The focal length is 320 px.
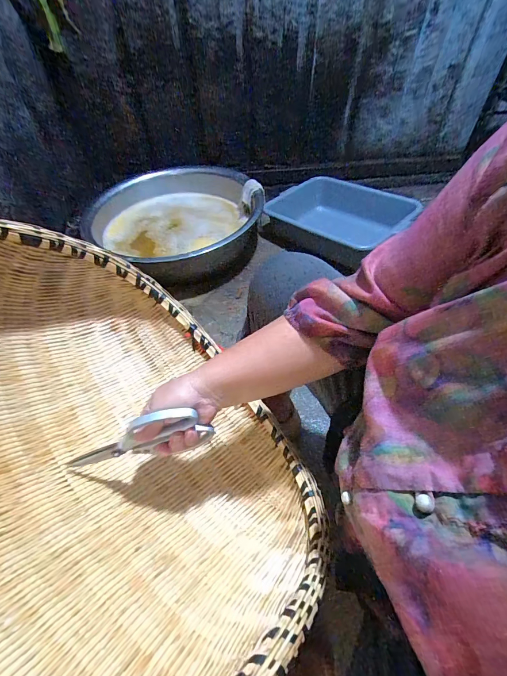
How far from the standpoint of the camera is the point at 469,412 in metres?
0.196

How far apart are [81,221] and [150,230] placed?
26.5cm

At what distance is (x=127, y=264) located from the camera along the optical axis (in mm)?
545

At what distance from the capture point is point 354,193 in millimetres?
1407

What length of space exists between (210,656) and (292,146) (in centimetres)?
155.1

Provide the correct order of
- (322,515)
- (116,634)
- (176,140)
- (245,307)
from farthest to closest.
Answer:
(176,140)
(245,307)
(322,515)
(116,634)

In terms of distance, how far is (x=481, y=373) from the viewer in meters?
0.190

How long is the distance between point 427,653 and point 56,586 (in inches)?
13.54

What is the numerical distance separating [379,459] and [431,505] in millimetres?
42

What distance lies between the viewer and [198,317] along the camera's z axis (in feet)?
3.674

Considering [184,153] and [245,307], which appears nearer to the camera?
[245,307]

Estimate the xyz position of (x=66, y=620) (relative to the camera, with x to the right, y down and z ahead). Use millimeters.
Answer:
(-178, 269, 309)

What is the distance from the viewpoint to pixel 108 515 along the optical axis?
428 mm

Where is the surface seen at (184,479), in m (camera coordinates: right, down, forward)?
(-0.109, 0.223, 0.510)

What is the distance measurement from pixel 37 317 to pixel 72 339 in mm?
63

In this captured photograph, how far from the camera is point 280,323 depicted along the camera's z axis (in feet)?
1.246

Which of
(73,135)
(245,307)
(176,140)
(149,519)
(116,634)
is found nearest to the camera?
(116,634)

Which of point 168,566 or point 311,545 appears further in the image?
point 168,566

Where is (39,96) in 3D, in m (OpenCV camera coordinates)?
(-0.729, -0.823, 1.104)

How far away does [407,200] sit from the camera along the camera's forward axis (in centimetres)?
133.9

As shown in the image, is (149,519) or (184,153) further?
(184,153)

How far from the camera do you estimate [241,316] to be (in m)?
1.097

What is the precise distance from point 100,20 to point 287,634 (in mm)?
1583
